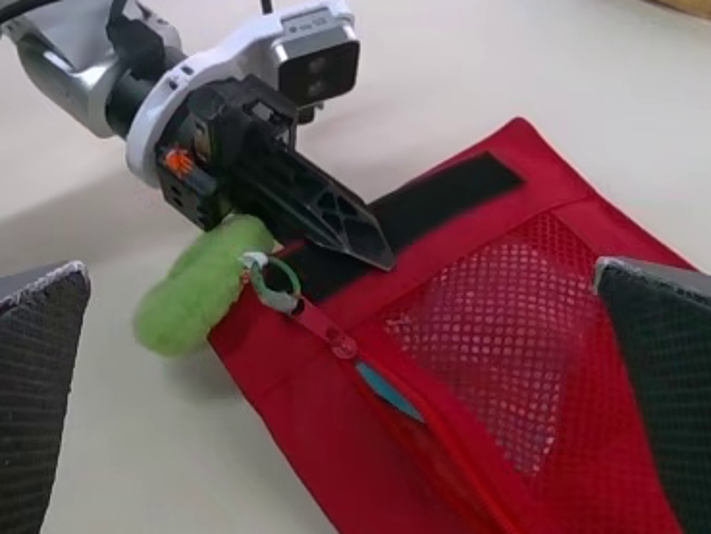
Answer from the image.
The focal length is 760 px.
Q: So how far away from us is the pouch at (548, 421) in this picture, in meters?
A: 0.262 m or so.
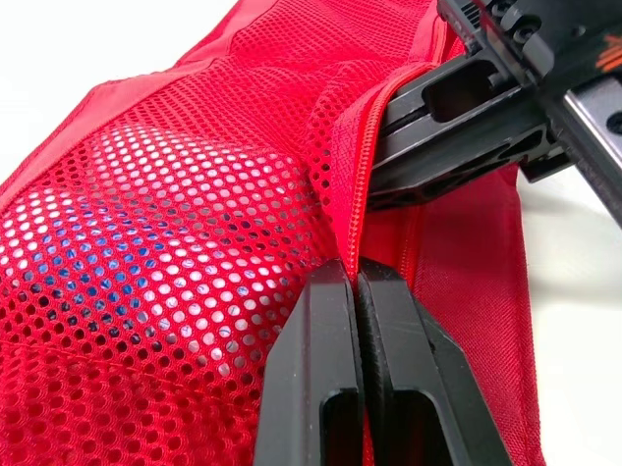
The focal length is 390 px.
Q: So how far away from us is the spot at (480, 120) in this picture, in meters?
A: 0.098 m or so.
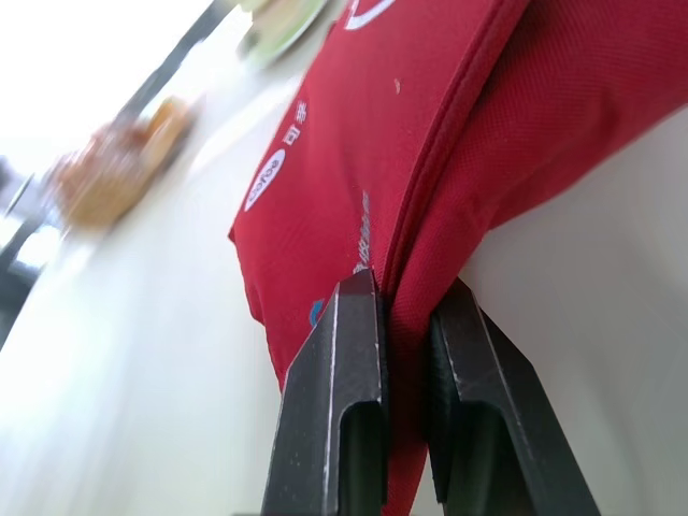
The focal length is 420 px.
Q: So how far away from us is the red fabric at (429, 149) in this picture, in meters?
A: 0.069 m or so.
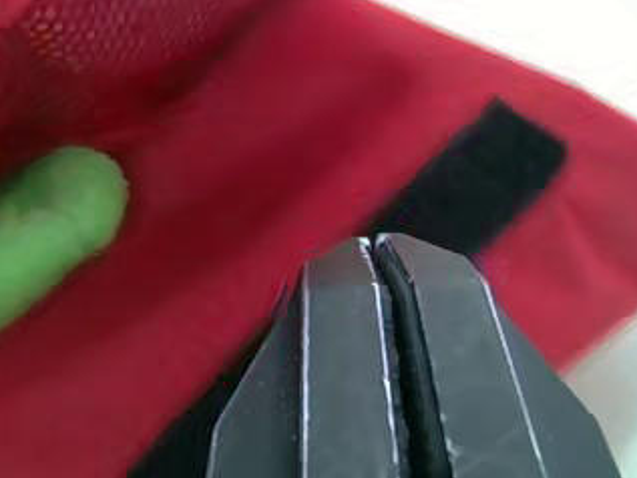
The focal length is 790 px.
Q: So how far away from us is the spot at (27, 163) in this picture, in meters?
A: 0.202 m or so.
